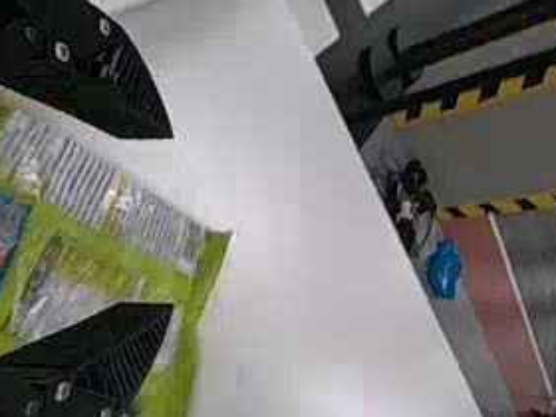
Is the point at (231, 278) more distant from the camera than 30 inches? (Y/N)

N

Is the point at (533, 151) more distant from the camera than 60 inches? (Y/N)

Y

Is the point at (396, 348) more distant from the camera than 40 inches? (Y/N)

N

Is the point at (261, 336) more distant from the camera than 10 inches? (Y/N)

Y

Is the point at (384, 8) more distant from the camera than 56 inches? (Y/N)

Y

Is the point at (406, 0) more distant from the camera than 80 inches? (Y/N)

Y

